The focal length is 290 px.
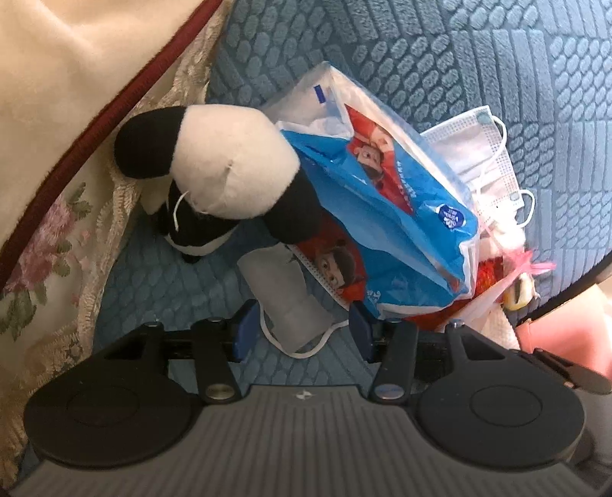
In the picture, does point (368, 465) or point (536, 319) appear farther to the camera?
point (536, 319)

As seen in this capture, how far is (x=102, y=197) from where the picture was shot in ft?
0.373

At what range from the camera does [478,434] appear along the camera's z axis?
0.042 metres

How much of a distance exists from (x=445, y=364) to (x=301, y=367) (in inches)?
6.16

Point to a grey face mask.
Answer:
(290, 301)

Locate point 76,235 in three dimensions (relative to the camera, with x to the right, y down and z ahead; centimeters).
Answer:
(-10.3, -0.3, 10.1)

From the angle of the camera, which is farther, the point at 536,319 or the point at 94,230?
the point at 536,319

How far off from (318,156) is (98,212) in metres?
0.108

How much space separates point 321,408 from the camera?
0.184 ft

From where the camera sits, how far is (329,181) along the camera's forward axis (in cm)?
13.6

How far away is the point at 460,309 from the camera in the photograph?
6.97 inches

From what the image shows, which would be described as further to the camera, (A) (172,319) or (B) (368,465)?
(A) (172,319)

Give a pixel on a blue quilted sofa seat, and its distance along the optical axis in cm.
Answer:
(160, 275), 17.6 cm

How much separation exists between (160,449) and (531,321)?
31.1cm

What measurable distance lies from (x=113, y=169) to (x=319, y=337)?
0.568 ft

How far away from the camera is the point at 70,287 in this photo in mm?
99

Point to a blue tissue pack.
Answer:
[382,206]

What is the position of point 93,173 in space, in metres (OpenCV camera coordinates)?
(-0.098, -0.032, 0.106)

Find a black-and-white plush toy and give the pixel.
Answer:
(214, 168)

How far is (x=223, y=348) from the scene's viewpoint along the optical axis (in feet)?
0.275

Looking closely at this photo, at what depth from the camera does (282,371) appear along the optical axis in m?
0.210
